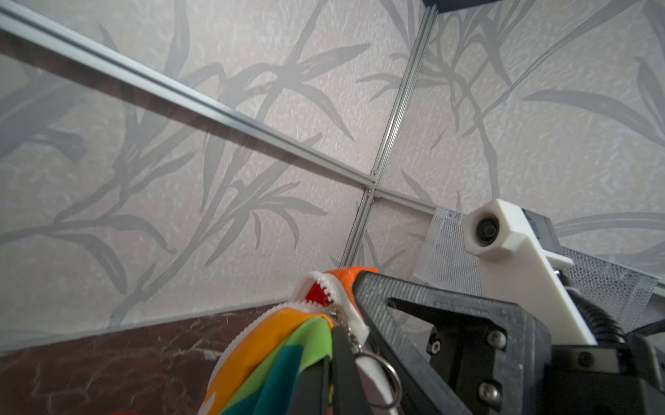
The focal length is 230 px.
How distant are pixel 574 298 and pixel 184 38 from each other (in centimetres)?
54.1

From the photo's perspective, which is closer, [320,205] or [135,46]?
[135,46]

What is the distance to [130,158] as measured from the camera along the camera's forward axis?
1.221ft

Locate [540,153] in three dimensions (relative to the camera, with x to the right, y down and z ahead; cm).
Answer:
(49.3, -11.8, 54.9)

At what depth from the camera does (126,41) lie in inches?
13.12

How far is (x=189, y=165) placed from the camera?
43.3cm

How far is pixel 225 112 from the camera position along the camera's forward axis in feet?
1.35

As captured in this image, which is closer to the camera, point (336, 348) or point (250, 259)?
point (336, 348)

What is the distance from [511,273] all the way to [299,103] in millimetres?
523

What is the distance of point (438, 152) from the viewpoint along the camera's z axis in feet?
2.31

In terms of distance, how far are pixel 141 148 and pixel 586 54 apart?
920mm

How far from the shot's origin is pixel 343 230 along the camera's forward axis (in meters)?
0.81

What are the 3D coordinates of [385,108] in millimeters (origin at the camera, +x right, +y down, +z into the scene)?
(178, -304, 770)

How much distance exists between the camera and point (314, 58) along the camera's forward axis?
0.55 metres

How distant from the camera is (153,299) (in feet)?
1.48

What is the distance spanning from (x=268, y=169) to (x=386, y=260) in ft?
1.53

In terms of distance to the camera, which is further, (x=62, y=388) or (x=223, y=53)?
(x=223, y=53)
